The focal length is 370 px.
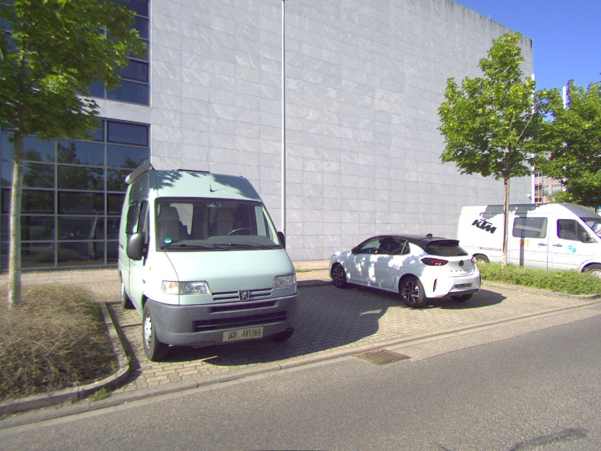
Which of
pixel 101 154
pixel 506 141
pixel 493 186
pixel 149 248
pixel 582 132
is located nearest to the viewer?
pixel 149 248

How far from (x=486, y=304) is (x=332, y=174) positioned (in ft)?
39.0

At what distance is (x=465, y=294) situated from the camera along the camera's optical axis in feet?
27.9

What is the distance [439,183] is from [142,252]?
2158cm

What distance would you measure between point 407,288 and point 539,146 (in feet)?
23.1

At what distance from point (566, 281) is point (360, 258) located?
17.5 feet

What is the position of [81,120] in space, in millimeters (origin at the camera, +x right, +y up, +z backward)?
(-3537, 1630, -5903)

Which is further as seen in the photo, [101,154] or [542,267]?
[101,154]

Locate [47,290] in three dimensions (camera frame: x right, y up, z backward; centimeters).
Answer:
(-397, -98, -570)

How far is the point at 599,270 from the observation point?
1053 centimetres

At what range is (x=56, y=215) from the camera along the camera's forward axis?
12494 millimetres

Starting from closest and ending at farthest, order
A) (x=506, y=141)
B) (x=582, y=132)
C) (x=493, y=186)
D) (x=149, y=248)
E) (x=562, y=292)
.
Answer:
1. (x=149, y=248)
2. (x=562, y=292)
3. (x=506, y=141)
4. (x=582, y=132)
5. (x=493, y=186)

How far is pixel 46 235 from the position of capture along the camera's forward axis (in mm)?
12347

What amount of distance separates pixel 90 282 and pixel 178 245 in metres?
6.86

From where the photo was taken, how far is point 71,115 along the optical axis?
5823 mm

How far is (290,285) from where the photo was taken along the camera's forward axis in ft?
15.5

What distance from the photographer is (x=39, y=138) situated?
17.6 feet

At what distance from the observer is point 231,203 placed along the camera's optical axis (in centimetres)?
649

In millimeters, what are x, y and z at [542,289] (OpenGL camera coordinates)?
(6150, -1573, -9550)

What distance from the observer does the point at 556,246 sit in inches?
450

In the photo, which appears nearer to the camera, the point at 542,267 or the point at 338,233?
the point at 542,267

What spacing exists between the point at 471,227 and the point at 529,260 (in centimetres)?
236

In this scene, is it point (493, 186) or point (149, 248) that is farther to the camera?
point (493, 186)
